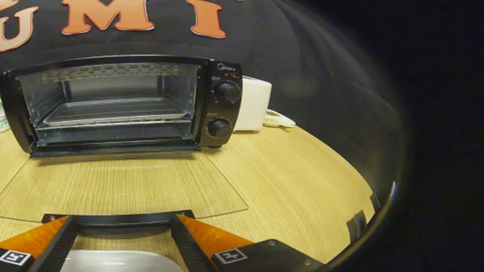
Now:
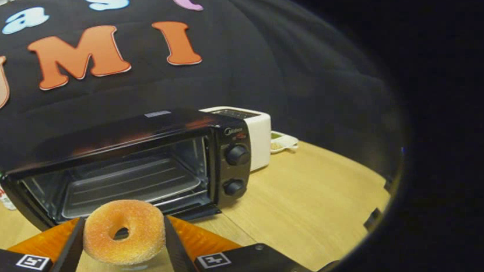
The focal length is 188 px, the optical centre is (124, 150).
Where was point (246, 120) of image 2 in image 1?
[246, 81]
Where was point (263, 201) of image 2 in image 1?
[245, 157]
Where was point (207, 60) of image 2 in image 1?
[230, 38]
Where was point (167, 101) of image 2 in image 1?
hidden
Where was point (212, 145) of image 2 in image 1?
[204, 77]
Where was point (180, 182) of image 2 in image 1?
[167, 112]
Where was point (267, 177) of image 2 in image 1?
[255, 140]
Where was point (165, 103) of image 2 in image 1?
hidden
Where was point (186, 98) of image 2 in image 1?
hidden
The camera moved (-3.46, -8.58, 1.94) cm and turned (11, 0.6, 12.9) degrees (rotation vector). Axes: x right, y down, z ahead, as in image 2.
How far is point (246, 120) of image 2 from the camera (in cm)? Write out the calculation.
Match in image 1: (246, 81)
Lens distortion: too large to triangulate
Estimated depth ~ 32.0 cm
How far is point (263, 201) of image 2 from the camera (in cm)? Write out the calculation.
Match in image 1: (245, 157)
Lens distortion: too large to triangulate
Estimated depth ~ 26.4 cm
